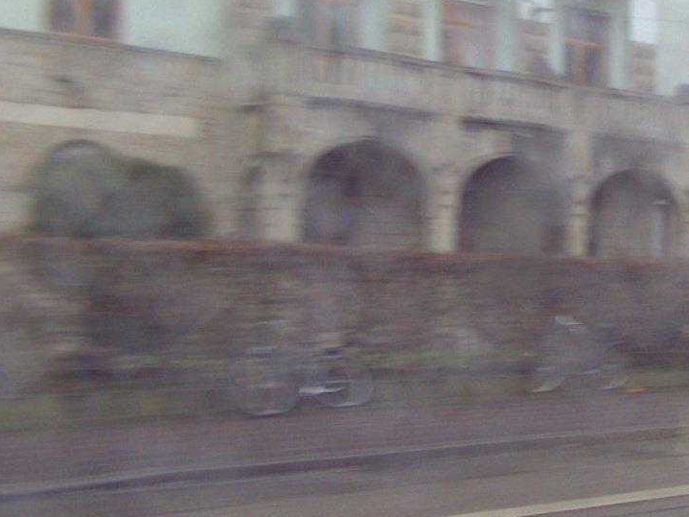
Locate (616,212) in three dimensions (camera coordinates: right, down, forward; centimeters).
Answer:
(611, -99, 2074)

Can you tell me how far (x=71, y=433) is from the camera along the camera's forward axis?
33.5 ft

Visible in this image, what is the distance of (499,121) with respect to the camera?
17.4 meters

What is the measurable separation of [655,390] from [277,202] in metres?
6.68

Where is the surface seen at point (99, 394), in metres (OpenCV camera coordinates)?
(-2.61, 1.41, 10.37)

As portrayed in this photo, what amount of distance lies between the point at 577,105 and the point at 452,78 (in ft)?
9.29

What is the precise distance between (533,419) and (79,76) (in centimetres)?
997

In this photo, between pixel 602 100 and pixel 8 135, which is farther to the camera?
pixel 602 100

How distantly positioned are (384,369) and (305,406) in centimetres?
146

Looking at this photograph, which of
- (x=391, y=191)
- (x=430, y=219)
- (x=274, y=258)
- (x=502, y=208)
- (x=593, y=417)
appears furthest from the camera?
(x=502, y=208)

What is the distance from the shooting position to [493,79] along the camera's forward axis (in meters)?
17.4

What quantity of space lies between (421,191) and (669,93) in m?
6.32

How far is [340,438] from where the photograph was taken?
902cm

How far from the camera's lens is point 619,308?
45.2 ft

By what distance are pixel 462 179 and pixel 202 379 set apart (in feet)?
31.7

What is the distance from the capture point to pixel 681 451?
884cm

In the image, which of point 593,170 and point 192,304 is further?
point 593,170

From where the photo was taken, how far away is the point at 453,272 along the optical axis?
41.3 ft

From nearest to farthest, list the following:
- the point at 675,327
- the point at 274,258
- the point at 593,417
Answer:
the point at 593,417
the point at 274,258
the point at 675,327

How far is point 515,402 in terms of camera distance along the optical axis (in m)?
11.8

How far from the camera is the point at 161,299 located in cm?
1214

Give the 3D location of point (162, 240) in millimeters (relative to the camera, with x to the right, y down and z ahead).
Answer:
(-2039, -192, 10902)

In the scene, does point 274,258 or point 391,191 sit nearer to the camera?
point 274,258
